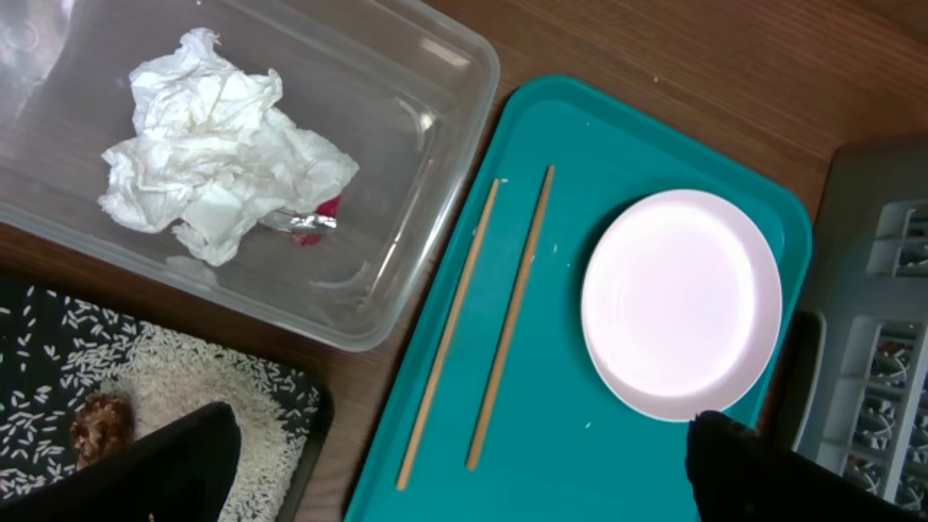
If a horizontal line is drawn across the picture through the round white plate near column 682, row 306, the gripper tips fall below it.
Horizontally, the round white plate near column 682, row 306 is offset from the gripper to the right.
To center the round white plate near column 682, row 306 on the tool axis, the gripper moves 182 mm to the right and 135 mm down.
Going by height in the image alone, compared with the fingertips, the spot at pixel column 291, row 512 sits lower.
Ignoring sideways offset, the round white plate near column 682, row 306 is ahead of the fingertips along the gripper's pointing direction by 268 mm.
